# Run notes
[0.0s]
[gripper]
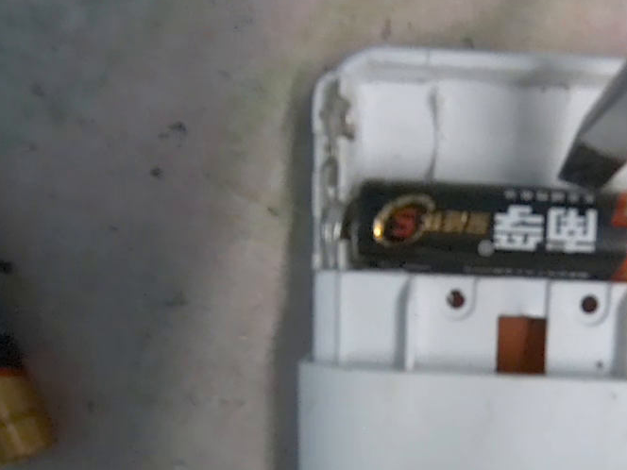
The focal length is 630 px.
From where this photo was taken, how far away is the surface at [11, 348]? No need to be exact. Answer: about 10 cm
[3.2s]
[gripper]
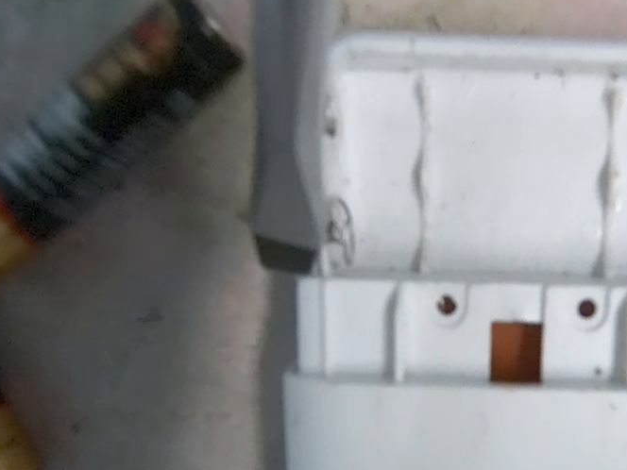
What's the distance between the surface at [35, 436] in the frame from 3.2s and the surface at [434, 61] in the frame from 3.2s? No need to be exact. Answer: about 7 cm
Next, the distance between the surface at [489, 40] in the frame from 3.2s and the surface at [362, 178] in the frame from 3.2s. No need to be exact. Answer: about 2 cm
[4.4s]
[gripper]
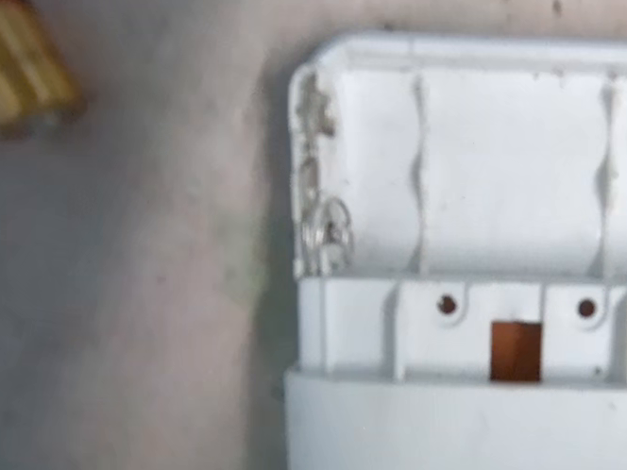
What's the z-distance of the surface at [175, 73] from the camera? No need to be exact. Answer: about 9 cm
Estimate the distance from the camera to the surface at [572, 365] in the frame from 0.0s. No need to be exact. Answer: about 7 cm
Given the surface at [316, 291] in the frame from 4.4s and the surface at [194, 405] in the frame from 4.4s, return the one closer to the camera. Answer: the surface at [316, 291] in the frame from 4.4s
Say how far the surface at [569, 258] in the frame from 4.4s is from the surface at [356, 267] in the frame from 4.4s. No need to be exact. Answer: about 3 cm
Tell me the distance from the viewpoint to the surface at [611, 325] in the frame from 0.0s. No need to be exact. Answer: about 7 cm
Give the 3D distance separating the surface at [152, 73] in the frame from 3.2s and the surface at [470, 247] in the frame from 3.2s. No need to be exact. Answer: about 4 cm
